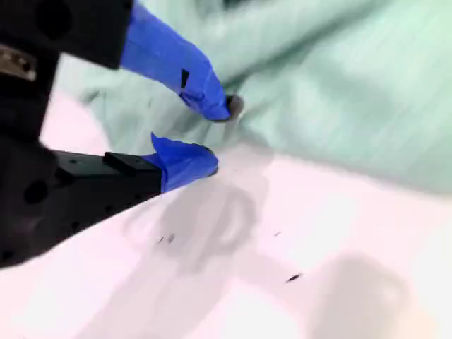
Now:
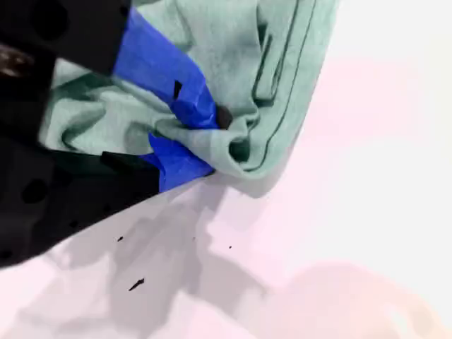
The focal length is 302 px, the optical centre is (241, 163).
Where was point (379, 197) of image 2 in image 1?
out of view
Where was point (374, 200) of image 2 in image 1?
out of view
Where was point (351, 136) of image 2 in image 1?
out of view
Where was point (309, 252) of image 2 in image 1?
out of view
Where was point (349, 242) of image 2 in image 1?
out of view
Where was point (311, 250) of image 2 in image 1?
out of view
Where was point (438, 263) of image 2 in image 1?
out of view
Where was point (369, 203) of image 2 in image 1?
out of view
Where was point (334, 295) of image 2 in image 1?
out of view
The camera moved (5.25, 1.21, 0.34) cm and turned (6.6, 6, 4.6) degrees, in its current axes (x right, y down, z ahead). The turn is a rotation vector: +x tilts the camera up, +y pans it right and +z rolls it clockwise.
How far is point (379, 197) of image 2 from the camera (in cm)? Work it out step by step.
Same point in image 1: out of view, so can't triangulate
Depth ~ 11.2 cm
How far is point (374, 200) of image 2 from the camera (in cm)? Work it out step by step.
Same point in image 1: out of view, so can't triangulate
Depth ~ 11.3 cm
